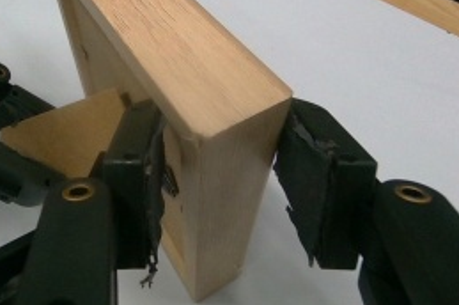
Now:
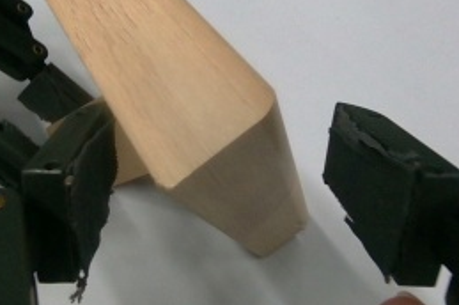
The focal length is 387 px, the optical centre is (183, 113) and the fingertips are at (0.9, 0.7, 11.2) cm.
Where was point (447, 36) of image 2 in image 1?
[373, 60]
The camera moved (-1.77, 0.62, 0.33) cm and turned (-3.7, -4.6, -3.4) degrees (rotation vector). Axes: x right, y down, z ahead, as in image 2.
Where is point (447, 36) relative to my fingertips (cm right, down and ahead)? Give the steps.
Match in image 1: (373, 60)
Lens distortion: small
Corrected for the turn = (373, 60) rotated by (3.7, 4.6, 3.4) degrees = (419, 44)
Disparity in x = 419 − 447 = -28 px
Pixels from centre = 419 − 183 = 236 px
Depth = (focal length × move right − pixels from centre × move ahead) / disparity = (387 × (-1.77) − 236 × 0.33) / (-28) = (-684.99 − 77.88) / (-28) = -762.87 / (-28) = 27.2 cm
Right of the camera ≈ 18.8 cm
Down from the camera ≈ -5.5 cm
Offset = (right, down, depth) − fingertips = (18.8, -5.5, 27.2) − (0.9, 0.7, 11.2) = (17.9, -6.2, 16.0) cm
If I closed now, would that point be between the fingertips? no
